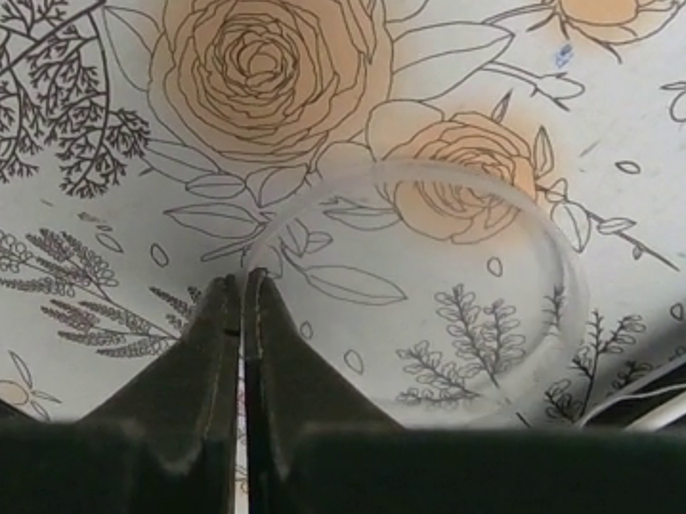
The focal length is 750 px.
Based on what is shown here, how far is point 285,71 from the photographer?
4.93 inches

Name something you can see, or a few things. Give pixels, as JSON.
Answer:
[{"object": "clear ring", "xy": [451, 278]}]

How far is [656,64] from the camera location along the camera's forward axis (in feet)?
0.411

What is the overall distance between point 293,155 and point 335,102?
13 millimetres

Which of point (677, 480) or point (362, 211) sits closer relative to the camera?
point (677, 480)

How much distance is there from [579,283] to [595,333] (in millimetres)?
13

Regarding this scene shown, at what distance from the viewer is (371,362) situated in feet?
0.540

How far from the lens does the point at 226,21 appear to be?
0.120 meters

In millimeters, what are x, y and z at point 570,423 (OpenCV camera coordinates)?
(49, 36, 174)

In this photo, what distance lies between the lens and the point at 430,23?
4.75 inches

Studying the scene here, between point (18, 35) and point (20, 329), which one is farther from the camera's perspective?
point (20, 329)

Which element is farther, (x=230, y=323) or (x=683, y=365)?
(x=683, y=365)

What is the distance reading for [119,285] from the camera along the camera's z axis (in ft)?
0.501

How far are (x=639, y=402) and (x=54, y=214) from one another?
0.398 feet

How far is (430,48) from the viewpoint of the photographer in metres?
0.123

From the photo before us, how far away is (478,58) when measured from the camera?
12.4 cm

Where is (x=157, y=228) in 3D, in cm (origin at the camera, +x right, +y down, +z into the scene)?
(-3.6, -0.6, 14.4)

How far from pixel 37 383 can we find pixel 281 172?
0.082m
